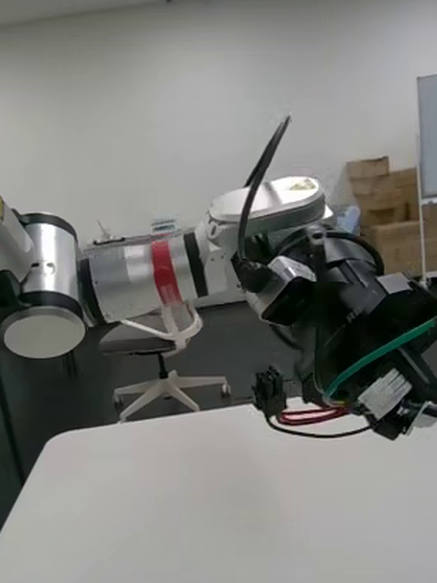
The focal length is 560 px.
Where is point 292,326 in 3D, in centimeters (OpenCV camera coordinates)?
(5.9, 2.9, 45.4)

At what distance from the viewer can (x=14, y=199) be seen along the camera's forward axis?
476.6 centimetres

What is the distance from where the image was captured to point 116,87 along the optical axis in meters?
4.755

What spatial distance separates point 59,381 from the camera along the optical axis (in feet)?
12.174

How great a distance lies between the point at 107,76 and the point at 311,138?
1804 millimetres

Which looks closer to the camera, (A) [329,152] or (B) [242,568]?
(B) [242,568]

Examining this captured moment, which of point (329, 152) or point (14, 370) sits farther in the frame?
point (329, 152)

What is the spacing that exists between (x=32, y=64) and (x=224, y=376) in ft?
10.165

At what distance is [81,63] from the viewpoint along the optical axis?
15.434 feet

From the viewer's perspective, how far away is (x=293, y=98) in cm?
492.0

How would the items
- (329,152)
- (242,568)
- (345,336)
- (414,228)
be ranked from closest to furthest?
(345,336)
(242,568)
(414,228)
(329,152)

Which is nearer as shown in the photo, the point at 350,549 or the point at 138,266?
the point at 138,266

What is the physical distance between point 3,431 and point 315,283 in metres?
2.954

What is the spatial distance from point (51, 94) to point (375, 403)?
487.6cm

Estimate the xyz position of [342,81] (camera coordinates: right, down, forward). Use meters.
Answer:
(1.052, -1.788, 4.944)

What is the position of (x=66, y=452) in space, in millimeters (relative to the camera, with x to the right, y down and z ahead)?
(-285, 303, 1018)

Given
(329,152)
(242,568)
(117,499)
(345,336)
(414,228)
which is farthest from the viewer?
(329,152)

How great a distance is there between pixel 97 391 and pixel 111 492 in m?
2.655

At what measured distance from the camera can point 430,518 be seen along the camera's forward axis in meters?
0.697

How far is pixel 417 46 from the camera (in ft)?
16.316

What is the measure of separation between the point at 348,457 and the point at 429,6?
201.30 inches

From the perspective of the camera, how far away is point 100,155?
15.755ft

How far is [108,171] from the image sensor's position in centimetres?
482.3
